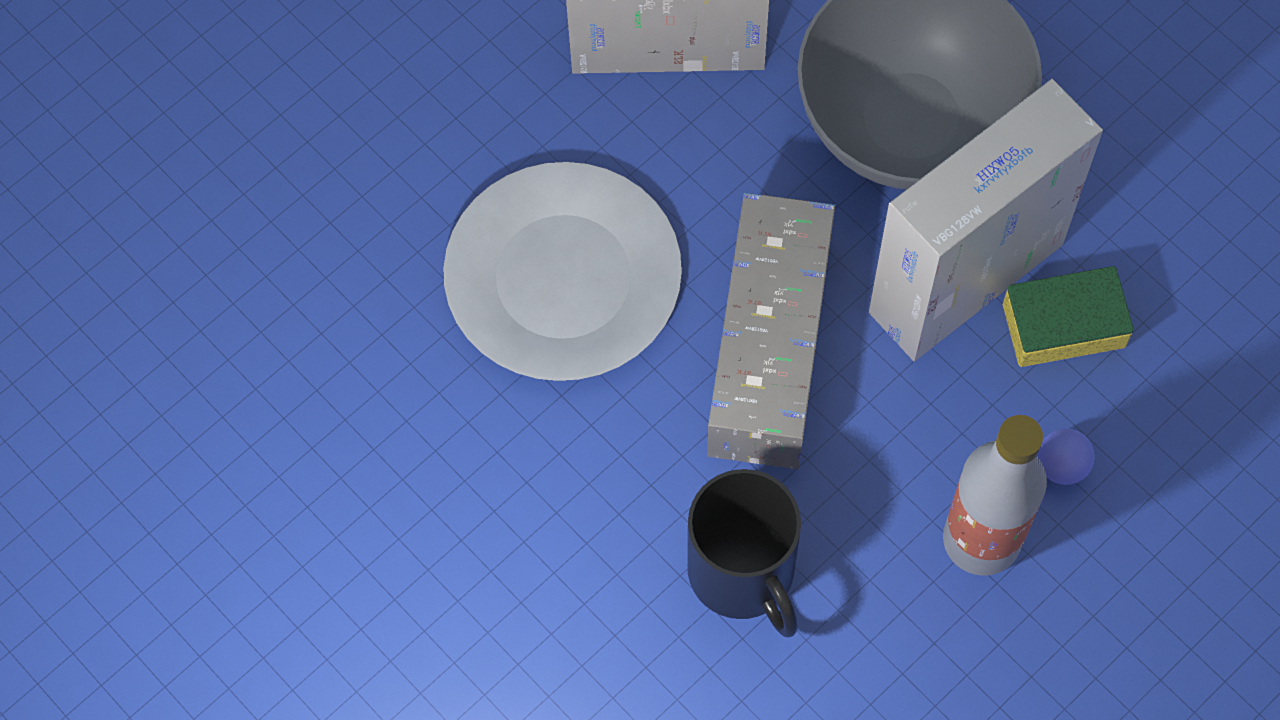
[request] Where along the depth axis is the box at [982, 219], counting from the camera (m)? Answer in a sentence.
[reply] Along the camera's viewing axis, the box at [982, 219] is 1.78m out.
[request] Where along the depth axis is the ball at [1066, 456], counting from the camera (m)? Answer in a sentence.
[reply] Along the camera's viewing axis, the ball at [1066, 456] is 1.89m out.
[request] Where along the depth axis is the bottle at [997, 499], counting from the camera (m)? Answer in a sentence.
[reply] Along the camera's viewing axis, the bottle at [997, 499] is 1.76m out.
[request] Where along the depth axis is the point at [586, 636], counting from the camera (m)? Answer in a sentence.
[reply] Along the camera's viewing axis, the point at [586, 636] is 1.89m out.
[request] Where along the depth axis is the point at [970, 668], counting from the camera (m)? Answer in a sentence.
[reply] Along the camera's viewing axis, the point at [970, 668] is 1.88m out.
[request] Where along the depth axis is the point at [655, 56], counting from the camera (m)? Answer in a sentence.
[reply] Along the camera's viewing axis, the point at [655, 56] is 2.04m out.
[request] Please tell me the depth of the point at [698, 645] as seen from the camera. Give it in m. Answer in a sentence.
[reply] Looking through the camera, the point at [698, 645] is about 1.89m away.
